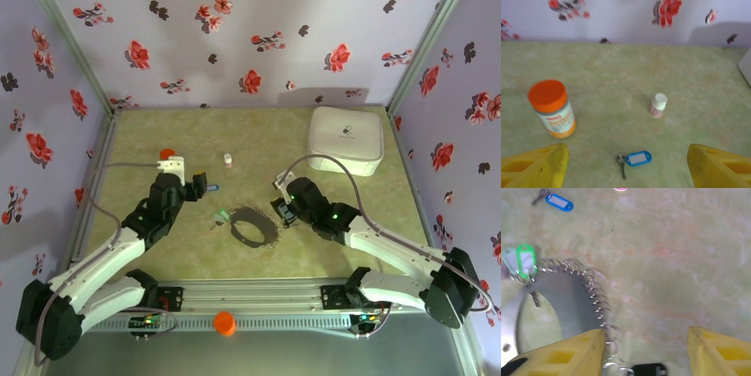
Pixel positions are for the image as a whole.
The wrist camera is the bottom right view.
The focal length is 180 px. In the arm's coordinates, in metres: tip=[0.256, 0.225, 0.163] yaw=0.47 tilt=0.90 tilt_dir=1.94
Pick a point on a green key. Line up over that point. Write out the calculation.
Green key: pixel (524, 260)
Where the gripper would land: (631, 348)
Gap right in the picture: about -0.149 m
Gap up in the picture: about 0.111 m
Picture right, in the arm's axes = (cos(yaw), sin(yaw)) = (cos(0.47), sin(0.47)) = (0.892, 0.453)
Picture up, in the arm's axes = (-sin(yaw), cos(yaw)) = (-0.453, 0.892)
Move = gap right * picture right + gap up * picture up = -0.149 * (0.892, 0.453) + 0.111 * (-0.453, 0.892) = (-0.183, 0.032) m
Goal = tip + move = (0.256, 0.225) + (-0.183, 0.032) = (0.073, 0.257) m
Length of the move = sqrt((-0.183)^2 + 0.032^2) = 0.186 m
Already lined up (within 0.02 m)? 0.186 >= 0.02, so no
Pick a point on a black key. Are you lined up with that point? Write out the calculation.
Black key: pixel (648, 370)
Where the gripper would land: (631, 348)
Gap right in the picture: about 0.023 m
Gap up in the picture: about -0.025 m
Picture right, in the arm's axes = (cos(yaw), sin(yaw)) = (cos(0.47), sin(0.47)) = (0.892, 0.453)
Picture up, in the arm's axes = (-sin(yaw), cos(yaw)) = (-0.453, 0.892)
Move = gap right * picture right + gap up * picture up = 0.023 * (0.892, 0.453) + (-0.025) * (-0.453, 0.892) = (0.032, -0.012) m
Goal = tip + move = (0.256, 0.225) + (0.032, -0.012) = (0.288, 0.213) m
Length of the move = sqrt(0.032^2 + (-0.012)^2) = 0.034 m
Lined up (within 0.02 m)? 0.034 >= 0.02, so no
